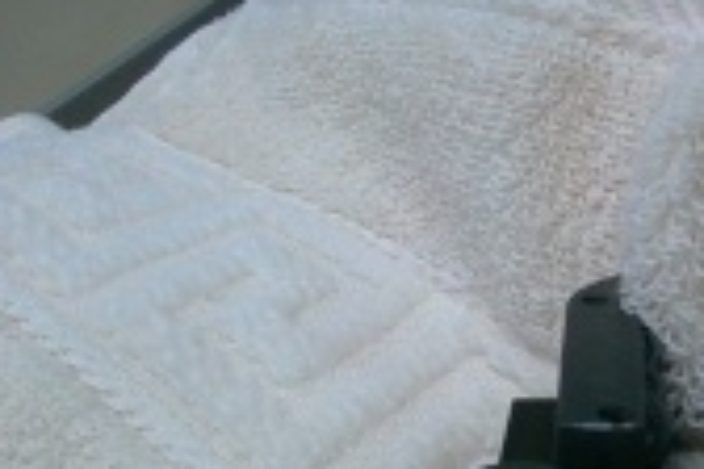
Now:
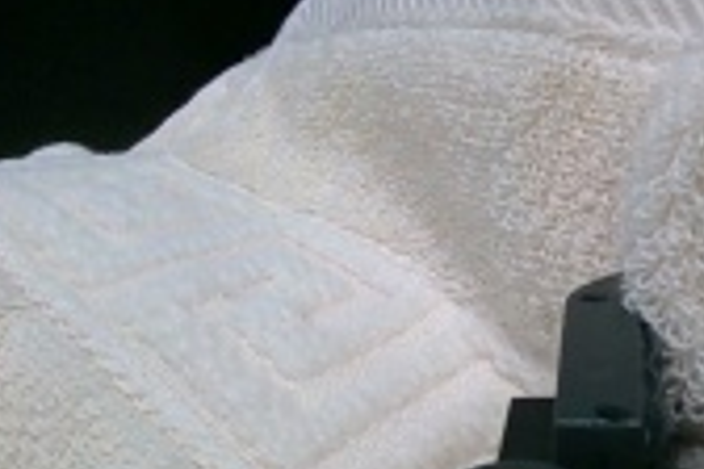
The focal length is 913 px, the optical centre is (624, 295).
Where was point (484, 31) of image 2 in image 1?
moved
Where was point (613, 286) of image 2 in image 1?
moved
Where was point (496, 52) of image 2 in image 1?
moved
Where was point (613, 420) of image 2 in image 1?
on the gripper
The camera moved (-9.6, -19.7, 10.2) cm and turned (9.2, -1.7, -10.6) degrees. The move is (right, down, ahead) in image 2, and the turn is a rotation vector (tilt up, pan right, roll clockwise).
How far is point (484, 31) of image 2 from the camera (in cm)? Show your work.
Match in image 1: it moved, so can't triangulate
Estimated depth ≈ 13.6 cm
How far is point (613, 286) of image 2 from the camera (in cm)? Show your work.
Match in image 1: it moved, so can't triangulate
Estimated depth ≈ 10.6 cm
